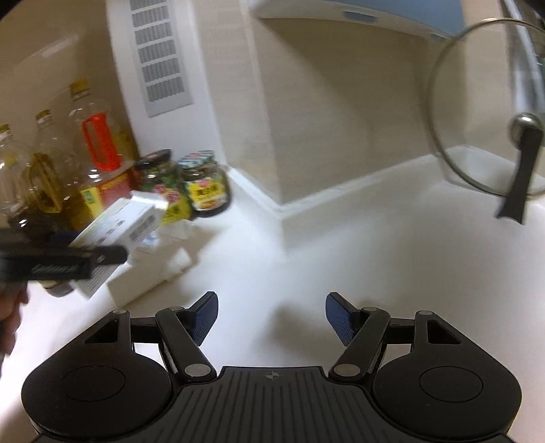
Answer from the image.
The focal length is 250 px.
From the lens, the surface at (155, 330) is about 8.0 cm away.
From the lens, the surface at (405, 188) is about 34.4 cm away.
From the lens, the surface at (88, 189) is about 31.3 cm away.
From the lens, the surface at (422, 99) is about 30.0 cm away.
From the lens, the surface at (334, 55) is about 21.8 cm away.
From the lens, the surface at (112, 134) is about 31.4 cm away.
